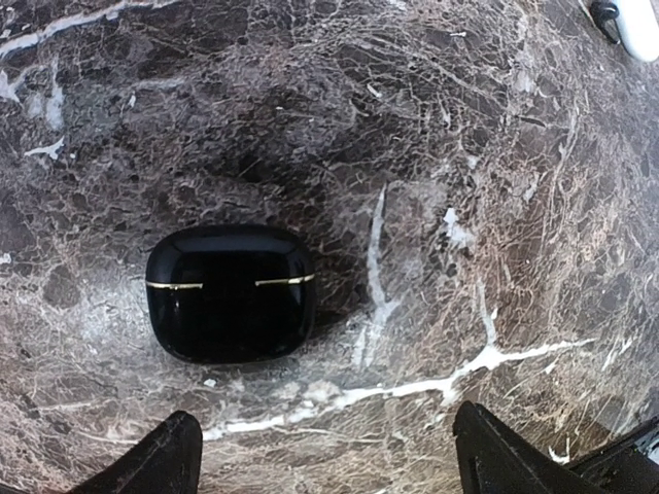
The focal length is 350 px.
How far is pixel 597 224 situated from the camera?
0.159m

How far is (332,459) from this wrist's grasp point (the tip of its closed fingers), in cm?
7.0

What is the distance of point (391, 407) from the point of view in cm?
14.7

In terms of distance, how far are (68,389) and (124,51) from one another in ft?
0.435

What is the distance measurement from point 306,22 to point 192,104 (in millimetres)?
50

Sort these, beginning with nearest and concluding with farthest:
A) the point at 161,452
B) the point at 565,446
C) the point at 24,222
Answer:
the point at 161,452 → the point at 24,222 → the point at 565,446

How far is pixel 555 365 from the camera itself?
17.2 centimetres

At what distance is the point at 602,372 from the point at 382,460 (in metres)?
0.181

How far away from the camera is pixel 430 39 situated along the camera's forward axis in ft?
0.390

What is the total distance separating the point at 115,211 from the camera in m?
0.106

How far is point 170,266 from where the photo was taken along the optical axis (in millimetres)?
94

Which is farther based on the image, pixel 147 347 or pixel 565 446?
pixel 565 446

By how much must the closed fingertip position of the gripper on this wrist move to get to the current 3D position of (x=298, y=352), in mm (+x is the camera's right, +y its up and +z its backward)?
(-11, 14, -39)

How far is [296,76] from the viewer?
0.366 ft

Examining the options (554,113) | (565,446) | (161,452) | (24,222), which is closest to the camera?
(161,452)

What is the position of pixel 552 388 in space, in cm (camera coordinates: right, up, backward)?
(14.4, -8.7, -17.6)

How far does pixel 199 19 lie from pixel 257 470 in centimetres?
18.6

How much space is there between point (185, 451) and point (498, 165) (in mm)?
159

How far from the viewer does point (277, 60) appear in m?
0.109

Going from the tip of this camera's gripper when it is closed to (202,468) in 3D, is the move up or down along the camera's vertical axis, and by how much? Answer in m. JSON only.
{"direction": "down", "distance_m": 0.045}

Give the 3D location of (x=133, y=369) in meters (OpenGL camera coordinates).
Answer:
(-0.072, -0.047, -0.118)

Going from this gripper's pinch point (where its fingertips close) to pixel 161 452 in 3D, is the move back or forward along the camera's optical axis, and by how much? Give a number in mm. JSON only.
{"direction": "back", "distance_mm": 20}

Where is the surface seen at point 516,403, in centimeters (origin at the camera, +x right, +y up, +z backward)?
(11.3, -8.9, -16.9)

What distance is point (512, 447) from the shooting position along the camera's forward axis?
67mm

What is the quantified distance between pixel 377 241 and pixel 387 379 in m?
0.061

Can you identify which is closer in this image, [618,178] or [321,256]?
[321,256]
